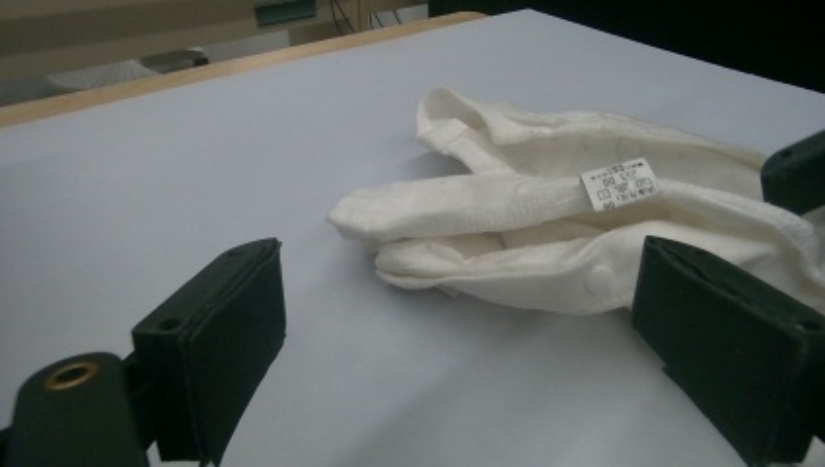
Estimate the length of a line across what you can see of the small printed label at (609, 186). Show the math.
Actual size ≈ 1.8 cm
Edges: (586, 193), (652, 175)
Apparent size = √((652 − 586)² + (193 − 175)²) = 68 px
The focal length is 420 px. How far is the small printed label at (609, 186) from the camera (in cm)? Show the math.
Distance = focal length × actual size / apparent size = 420 × 1.8 / 68 = 11.1 cm
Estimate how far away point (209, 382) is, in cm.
6.7
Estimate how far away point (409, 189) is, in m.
0.172
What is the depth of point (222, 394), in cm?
7.0
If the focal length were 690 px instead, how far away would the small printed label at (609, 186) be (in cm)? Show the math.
Distance = focal length × actual size / apparent size = 690 × 1.8 / 68 = 18.3 cm
